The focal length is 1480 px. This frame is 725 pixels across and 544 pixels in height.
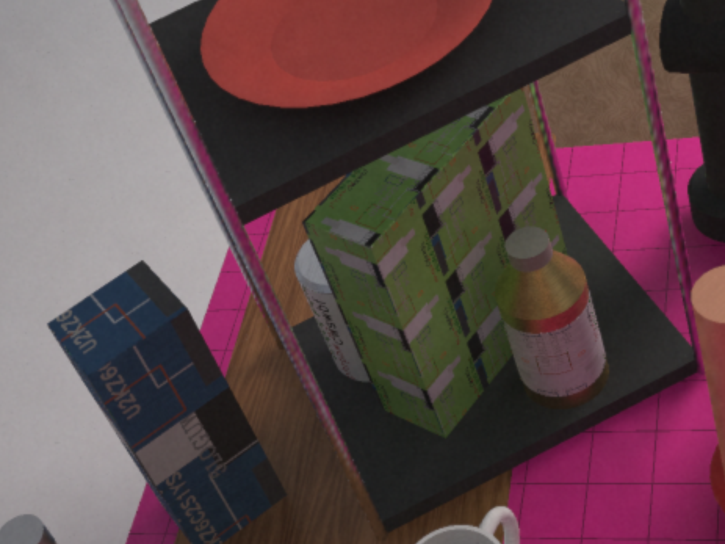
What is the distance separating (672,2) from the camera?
1.041 m

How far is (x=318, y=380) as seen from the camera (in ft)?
3.787

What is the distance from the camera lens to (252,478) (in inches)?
42.22

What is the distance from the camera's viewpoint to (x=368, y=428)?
3.628 feet

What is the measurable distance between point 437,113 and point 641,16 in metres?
0.131

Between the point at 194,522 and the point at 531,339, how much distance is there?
27.5cm

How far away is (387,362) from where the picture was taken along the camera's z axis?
41.32 inches

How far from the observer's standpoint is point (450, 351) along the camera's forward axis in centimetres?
104.9

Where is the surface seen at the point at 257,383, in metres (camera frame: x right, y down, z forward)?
(-0.084, 0.089, 1.191)

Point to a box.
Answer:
(169, 405)

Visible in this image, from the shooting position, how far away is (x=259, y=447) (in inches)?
41.73

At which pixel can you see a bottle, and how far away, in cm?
(550, 322), 100.2 cm

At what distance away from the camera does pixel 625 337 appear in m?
1.097

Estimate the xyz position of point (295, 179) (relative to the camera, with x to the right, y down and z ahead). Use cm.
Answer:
(-3.8, -5.2, 83.6)
